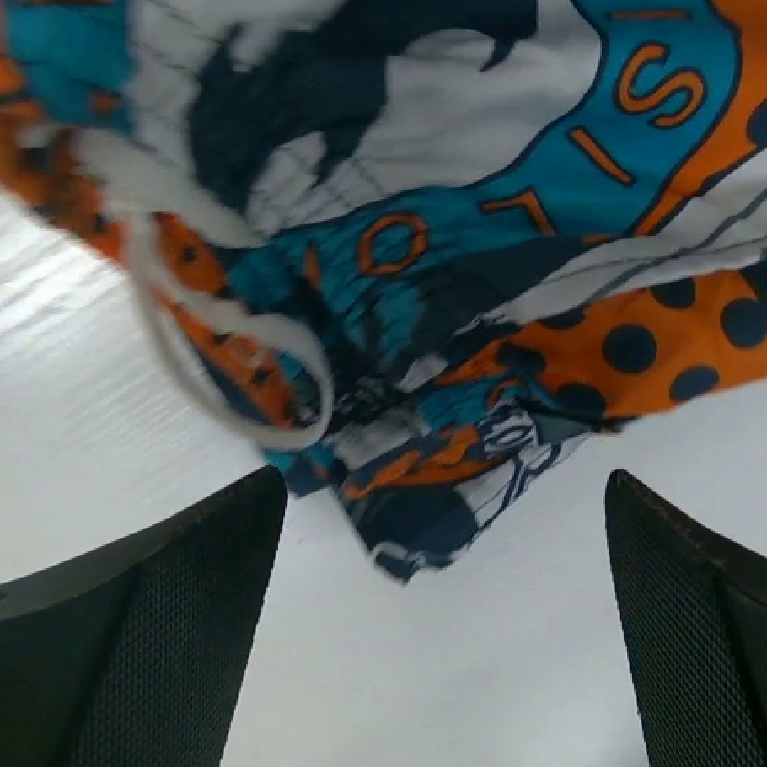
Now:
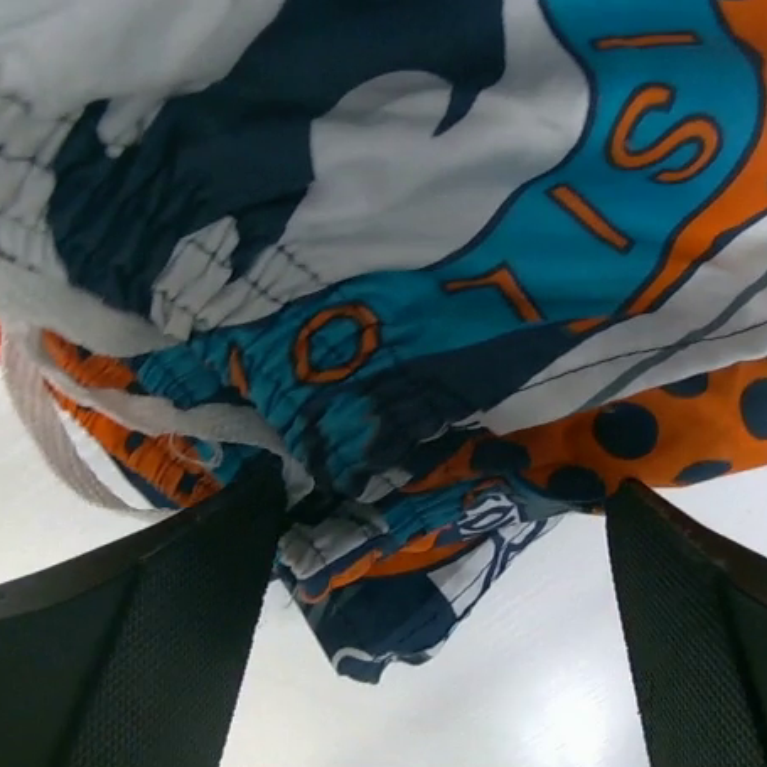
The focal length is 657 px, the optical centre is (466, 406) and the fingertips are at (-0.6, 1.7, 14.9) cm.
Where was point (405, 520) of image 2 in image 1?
[439, 409]
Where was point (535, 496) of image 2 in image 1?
[549, 404]
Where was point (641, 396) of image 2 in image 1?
[639, 306]
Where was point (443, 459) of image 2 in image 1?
[473, 353]
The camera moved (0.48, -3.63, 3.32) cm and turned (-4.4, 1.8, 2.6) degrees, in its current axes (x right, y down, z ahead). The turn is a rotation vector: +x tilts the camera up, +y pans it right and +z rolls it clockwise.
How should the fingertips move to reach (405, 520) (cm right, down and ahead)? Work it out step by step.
Same point in image 1: (439, 409)
Lens distortion: small
Corrected for the turn = (439, 409) rotated by (4.4, -1.8, -2.6) degrees = (417, 360)
Parallax in y = 360 - 520 = -160 px
Pixels from centre = 360 - 406 = -46 px
Depth = (focal length * move down - pixels from centre * move ahead) / parallax = (657 * (-3.63) - (-46) * 3.32) / (-160) = (-2384.91 - (-152.72)) / (-160) = -2232.19 / (-160) = 14.0 cm
Right of the camera = (x - centre x) * depth / focal length = (405 - 466) * 14.0 / 657 = -1.3 cm
Down from the camera = (y - centre y) * depth / focal length = (520 - 406) * 14.0 / 657 = 2.4 cm
Offset = (right, down, depth) - fingertips = (-1.3, 2.4, 14.0) - (-0.6, 1.7, 14.9) = (-0.7, 0.7, -0.9) cm
Between the fingers? yes
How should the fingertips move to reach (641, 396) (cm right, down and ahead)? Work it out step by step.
Same point in image 1: (639, 306)
Lens distortion: small
Corrected for the turn = (639, 306) rotated by (4.4, -1.8, -2.6) degrees = (614, 247)
Parallax in y = 247 - 396 = -149 px
Pixels from centre = 247 - 406 = -159 px
Depth = (focal length * move down - pixels from centre * move ahead) / parallax = (657 * (-3.63) - (-159) * 3.32) / (-149) = (-2384.91 - (-527.88)) / (-149) = -1857.03 / (-149) = 12.5 cm
Right of the camera = (x - centre x) * depth / focal length = (641 - 466) * 12.5 / 657 = 3.3 cm
Down from the camera = (y - centre y) * depth / focal length = (396 - 406) * 12.5 / 657 = -0.2 cm
Offset = (right, down, depth) - fingertips = (3.3, -0.2, 12.5) - (-0.6, 1.7, 14.9) = (3.9, -1.9, -2.4) cm
Between the fingers? no
